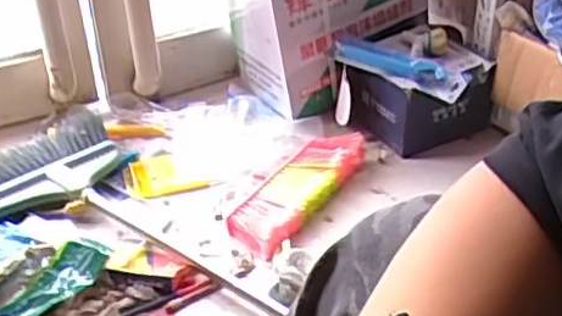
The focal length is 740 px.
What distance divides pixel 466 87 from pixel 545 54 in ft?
0.473

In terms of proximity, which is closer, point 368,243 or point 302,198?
point 368,243

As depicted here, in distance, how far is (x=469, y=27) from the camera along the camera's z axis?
1469mm

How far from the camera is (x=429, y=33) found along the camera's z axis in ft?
4.578

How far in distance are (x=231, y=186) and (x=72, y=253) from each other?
0.306m

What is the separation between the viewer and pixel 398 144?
4.538 feet

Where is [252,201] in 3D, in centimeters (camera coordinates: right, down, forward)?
(-4.6, 7.2, 121.5)

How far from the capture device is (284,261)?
103.5cm

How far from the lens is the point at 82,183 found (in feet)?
4.238

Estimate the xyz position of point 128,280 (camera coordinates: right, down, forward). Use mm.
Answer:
(-224, 180, 1091)

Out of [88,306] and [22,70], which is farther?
[22,70]

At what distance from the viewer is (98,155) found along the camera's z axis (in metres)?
1.353

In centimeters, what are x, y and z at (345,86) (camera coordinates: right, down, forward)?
(12.0, -13.2, 137.7)

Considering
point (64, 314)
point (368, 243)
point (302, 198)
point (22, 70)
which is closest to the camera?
point (368, 243)

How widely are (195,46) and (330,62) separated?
1.129ft

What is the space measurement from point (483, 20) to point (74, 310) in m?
0.896

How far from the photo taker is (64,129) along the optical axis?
143.2 centimetres

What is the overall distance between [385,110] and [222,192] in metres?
0.359

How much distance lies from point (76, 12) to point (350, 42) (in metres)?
0.535

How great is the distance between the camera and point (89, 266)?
1097mm

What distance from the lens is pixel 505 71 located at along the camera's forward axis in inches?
52.54

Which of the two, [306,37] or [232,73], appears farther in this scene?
[232,73]

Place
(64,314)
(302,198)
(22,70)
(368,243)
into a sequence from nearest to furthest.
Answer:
1. (368,243)
2. (64,314)
3. (302,198)
4. (22,70)
